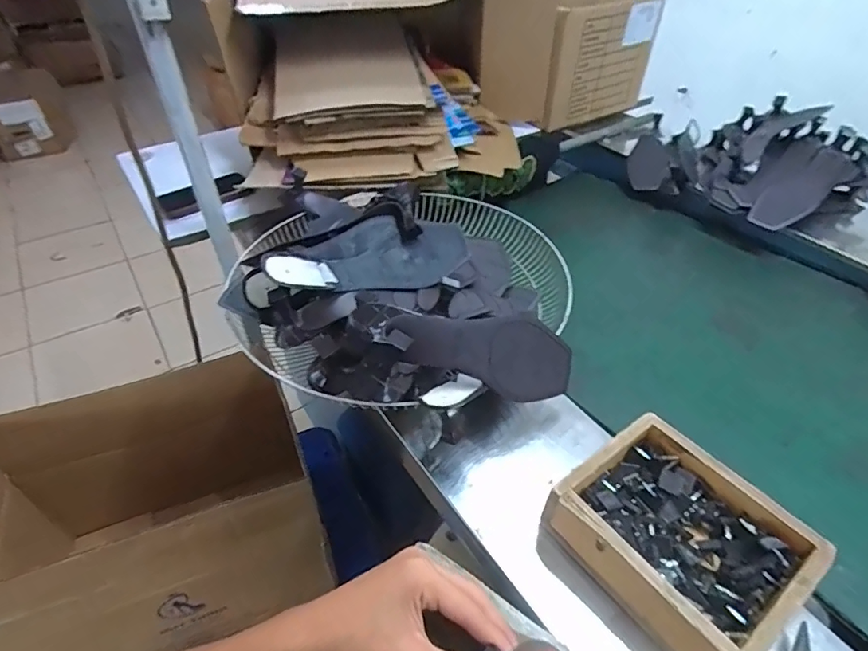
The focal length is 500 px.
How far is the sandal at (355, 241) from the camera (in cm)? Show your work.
Opposite edges: (262, 258), (469, 254)
Actual size ≈ 24.3 cm
Apparent size = √((469 − 262)² + (258 − 254)²) = 207 px
Depth = focal length × actual size ÷ apparent size = 500 × 24.3 ÷ 207 = 58.7 cm
